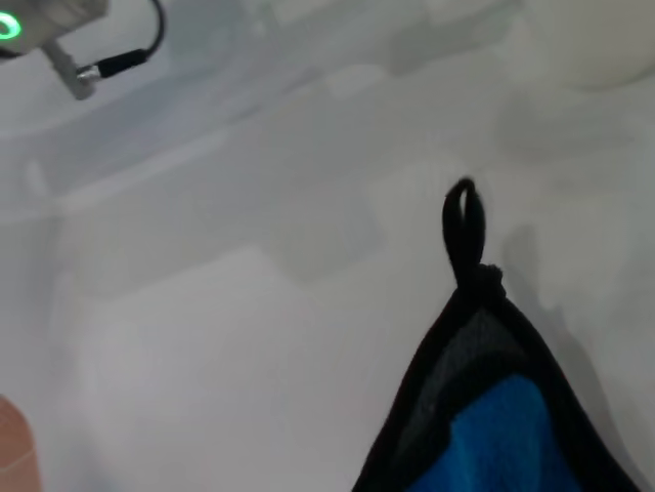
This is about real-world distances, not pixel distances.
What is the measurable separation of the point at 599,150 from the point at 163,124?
239mm

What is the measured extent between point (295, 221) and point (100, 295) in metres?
0.112

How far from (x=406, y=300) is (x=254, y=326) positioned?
0.072 metres

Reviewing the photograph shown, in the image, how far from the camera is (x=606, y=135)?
26.3cm

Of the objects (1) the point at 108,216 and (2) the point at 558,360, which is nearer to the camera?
(2) the point at 558,360

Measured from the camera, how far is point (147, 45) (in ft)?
1.330

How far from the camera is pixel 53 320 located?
1.079 ft

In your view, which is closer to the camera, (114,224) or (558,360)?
(558,360)

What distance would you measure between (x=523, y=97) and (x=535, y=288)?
9.4cm

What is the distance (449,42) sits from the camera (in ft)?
1.035

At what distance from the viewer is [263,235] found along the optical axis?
30.5cm

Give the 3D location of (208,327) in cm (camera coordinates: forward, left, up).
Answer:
(29.3, 6.0, -3.8)

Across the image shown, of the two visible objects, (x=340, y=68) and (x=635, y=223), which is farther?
(x=340, y=68)

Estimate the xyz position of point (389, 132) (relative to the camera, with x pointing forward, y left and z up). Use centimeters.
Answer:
(30.5, -2.7, 5.6)

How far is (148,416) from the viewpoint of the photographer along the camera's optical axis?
0.928ft

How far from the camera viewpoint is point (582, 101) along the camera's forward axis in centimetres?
27.4

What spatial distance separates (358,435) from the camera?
0.245m

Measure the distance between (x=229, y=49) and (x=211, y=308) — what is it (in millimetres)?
167

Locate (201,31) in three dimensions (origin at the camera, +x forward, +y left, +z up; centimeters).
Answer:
(39.3, 8.4, 13.6)

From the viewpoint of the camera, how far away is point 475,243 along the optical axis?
26.3 cm

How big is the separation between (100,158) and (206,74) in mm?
80
